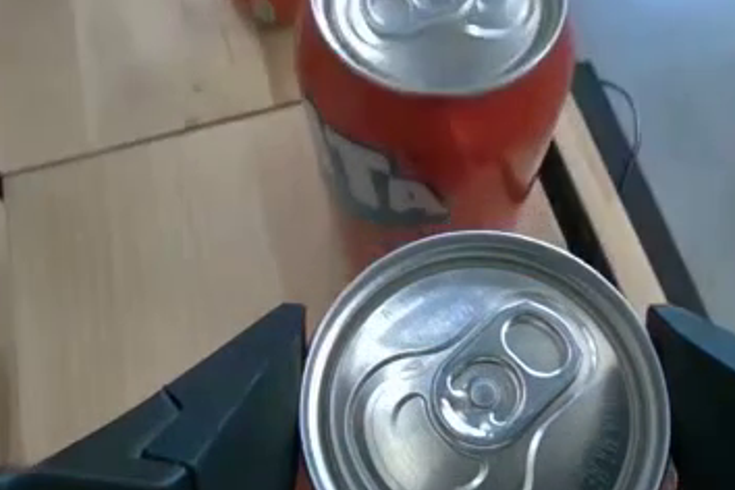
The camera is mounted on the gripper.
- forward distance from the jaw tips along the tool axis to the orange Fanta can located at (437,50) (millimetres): 45
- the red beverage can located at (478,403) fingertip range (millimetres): 17
